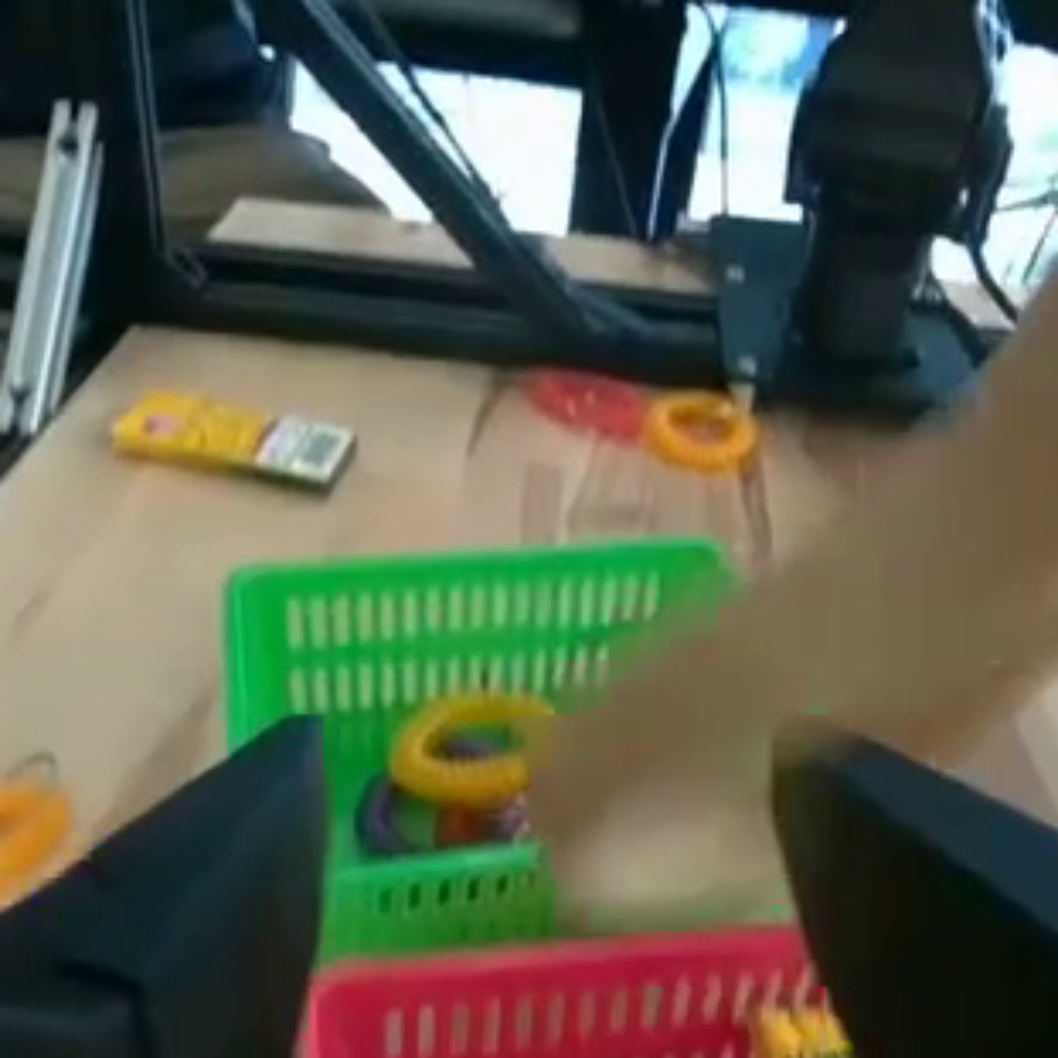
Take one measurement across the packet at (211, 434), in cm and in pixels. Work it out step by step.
Real size ~ 10.2 cm
Opposite edges: (118, 418), (349, 459)
Size in the image = sqrt((349 - 118)**2 + (459 - 418)**2) = 235 px
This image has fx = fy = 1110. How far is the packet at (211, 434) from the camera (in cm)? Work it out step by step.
Distance = focal length * real size / size in the image = 1110 * 10.2 / 235 = 48.2 cm
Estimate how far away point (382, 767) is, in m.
0.340
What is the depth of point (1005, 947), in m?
0.070
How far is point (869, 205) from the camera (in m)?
0.490
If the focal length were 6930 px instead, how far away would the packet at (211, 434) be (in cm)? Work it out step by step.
Distance = focal length * real size / size in the image = 6930 * 10.2 / 235 = 300.8 cm
